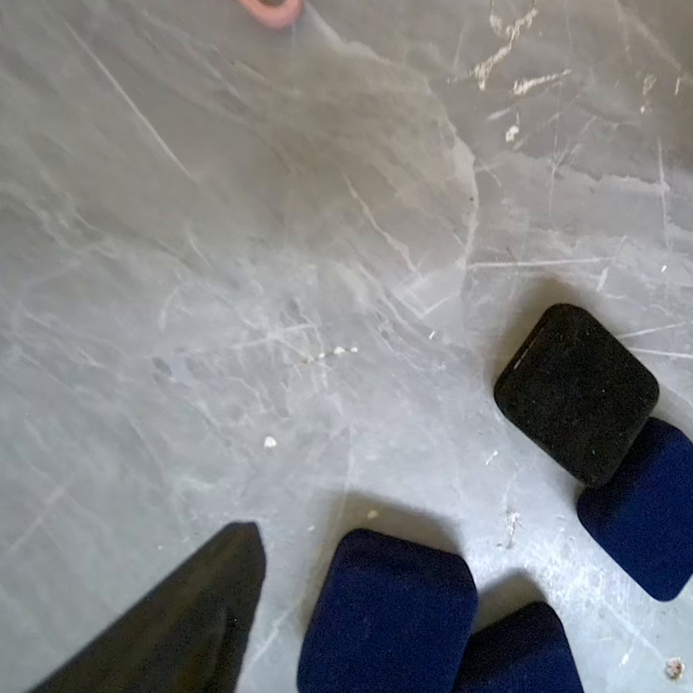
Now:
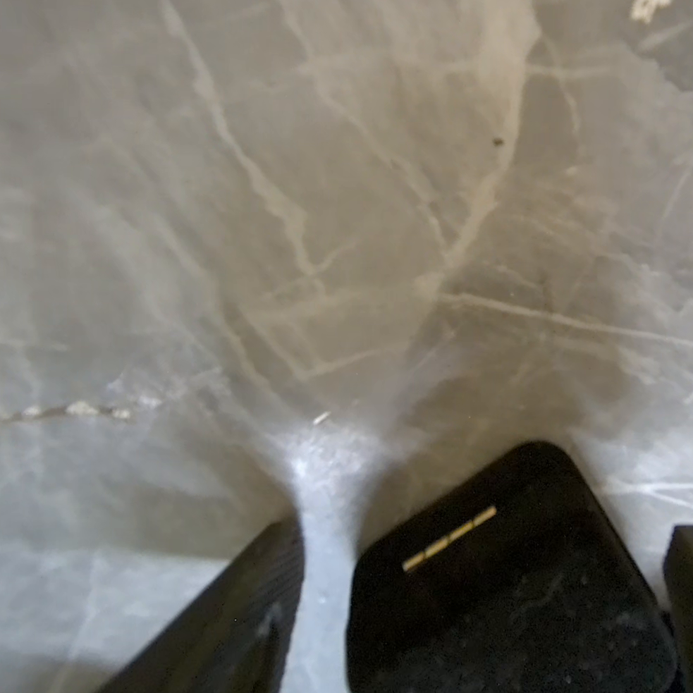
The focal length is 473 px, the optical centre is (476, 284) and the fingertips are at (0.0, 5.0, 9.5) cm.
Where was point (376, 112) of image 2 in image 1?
[425, 202]
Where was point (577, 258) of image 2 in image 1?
[518, 235]
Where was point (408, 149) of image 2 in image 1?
[439, 211]
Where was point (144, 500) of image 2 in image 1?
[366, 392]
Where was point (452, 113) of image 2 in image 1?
[452, 194]
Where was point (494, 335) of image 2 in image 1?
[495, 278]
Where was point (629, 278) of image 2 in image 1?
[544, 237]
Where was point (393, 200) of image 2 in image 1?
[438, 232]
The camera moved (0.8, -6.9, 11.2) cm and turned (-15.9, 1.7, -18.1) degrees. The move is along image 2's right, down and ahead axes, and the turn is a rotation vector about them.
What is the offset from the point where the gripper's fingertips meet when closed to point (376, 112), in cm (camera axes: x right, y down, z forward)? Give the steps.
In image 1: (425, 202)
Lens distortion: small
Corrected for the turn = (425, 202) rotated by (15.9, -1.7, 18.1) degrees = (458, 42)
Parallax in x = 458 − 376 = 82 px
Pixels from centre = 458 − 476 = -18 px
Depth = (focal length × move right − pixels from centre × move ahead) ÷ parallax = (473 × 0.8 − (-18) × 11.2) ÷ 82 = (378.4 − (-201.6)) ÷ 82 = 580 ÷ 82 = 7.1 cm
Right of the camera ≈ -1.5 cm
Down from the camera ≈ -2.4 cm
From the fingertips = (right, down, depth) − fingertips = (-1.5, -2.4, 7.1) − (0.0, 5.0, 9.5) = (-1.5, -7.4, -2.4) cm
If I closed now, would that point be between the fingertips? no
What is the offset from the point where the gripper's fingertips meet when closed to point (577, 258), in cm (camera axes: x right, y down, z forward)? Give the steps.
In image 1: (518, 235)
Lens distortion: small
Corrected for the turn = (518, 235) rotated by (15.9, -1.7, 18.1) degrees = (542, 112)
Parallax in y = 112 − 258 = -146 px
Pixels from centre = 112 − 284 = -172 px
Depth = (focal length × move down − pixels from centre × move ahead) ÷ parallax = (473 × (-6.9) − (-172) × 11.2) ÷ (-146) = (-3263.7 − (-1926.4)) ÷ (-146) = -1337.3 ÷ (-146) = 9.2 cm
Right of the camera = (x − centre x) × depth ÷ focal length = (577 − 476) × 9.2 ÷ 473 = 2.0 cm
Down from the camera = (y − centre y) × depth ÷ focal length = (258 − 284) × 9.2 ÷ 473 = -0.5 cm
From the fingertips = (right, down, depth) − fingertips = (2.0, -0.5, 9.2) − (0.0, 5.0, 9.5) = (2.0, -5.5, -0.3) cm
If I closed now, would that point be between the fingertips? no
